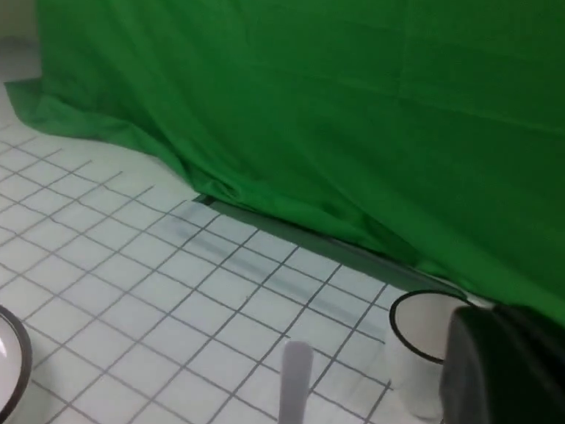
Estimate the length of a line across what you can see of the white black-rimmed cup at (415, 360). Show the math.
True span ≈ 9.4 cm
Edges: (404, 404), (433, 290)
Span in the image = √((433 − 404)² + (404 − 290)²) = 118 px
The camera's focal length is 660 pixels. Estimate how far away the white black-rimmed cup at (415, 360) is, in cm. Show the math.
Distance = focal length × true span ÷ span in the image = 660 × 9.4 ÷ 118 = 52.6 cm
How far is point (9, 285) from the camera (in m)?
0.622
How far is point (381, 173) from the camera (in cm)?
67.5
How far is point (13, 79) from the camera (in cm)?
99.1
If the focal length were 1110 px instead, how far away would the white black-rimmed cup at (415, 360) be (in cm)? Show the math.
Distance = focal length × true span ÷ span in the image = 1110 × 9.4 ÷ 118 = 88.4 cm
